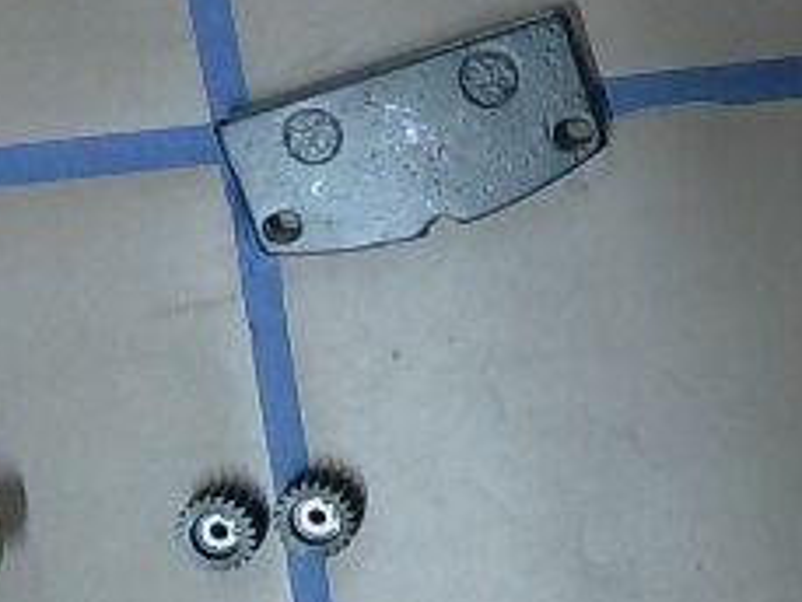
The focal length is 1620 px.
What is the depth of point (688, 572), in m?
0.429
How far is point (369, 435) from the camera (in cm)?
42.1
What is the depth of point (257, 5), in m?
0.394
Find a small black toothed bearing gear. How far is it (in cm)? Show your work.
Pixel: (225, 523)
Edge pixels: (192, 556), (254, 494)
Size in the image = √((254 - 192)² + (556 - 494)²) = 88 px
Real size ≈ 2.3 cm
Depth = focal length · real size / size in the image = 1620 · 2.3 / 88 = 42.3 cm
